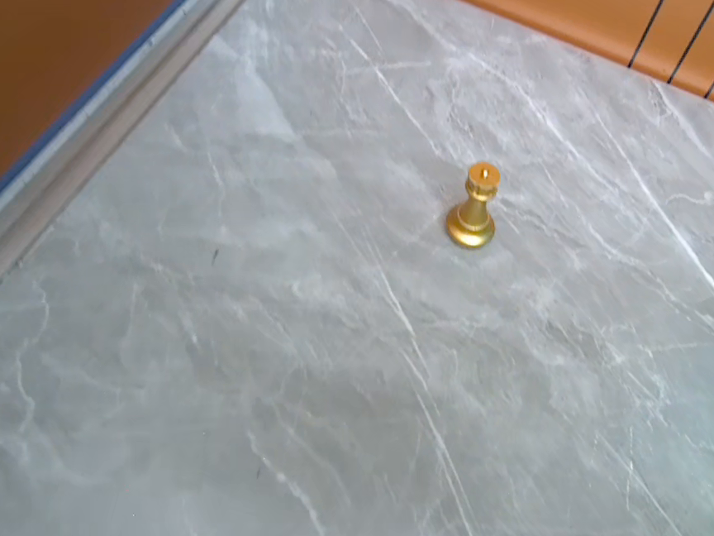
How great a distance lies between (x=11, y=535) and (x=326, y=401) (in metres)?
0.126

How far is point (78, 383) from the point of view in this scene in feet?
0.895

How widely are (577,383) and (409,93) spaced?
0.713 ft

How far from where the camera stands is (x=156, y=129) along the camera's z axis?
357 millimetres

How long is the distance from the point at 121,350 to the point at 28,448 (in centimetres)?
5.0

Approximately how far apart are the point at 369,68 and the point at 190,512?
0.284 m

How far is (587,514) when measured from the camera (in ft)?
0.789

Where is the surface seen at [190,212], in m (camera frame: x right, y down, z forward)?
(-0.084, -0.026, 0.326)

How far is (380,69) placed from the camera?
401 millimetres

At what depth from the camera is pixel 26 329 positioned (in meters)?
0.287

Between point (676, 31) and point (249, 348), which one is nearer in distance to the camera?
point (249, 348)

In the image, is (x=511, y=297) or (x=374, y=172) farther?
(x=374, y=172)

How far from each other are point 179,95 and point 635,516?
13.36 inches

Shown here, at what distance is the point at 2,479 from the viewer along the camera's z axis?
250 millimetres

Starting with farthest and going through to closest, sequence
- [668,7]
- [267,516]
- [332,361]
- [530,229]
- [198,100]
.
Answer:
[668,7] > [198,100] > [530,229] > [332,361] > [267,516]

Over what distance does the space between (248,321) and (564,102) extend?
0.886 ft

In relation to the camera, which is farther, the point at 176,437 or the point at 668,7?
the point at 668,7

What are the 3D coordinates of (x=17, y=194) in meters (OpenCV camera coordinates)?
(-0.166, -0.032, 0.331)

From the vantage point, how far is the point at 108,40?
1.317ft

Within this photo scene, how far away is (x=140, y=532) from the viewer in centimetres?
23.8

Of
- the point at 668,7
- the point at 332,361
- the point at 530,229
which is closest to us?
the point at 332,361

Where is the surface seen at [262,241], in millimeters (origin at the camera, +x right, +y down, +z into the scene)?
(-47, -12, 318)

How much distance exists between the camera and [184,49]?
1.304 ft
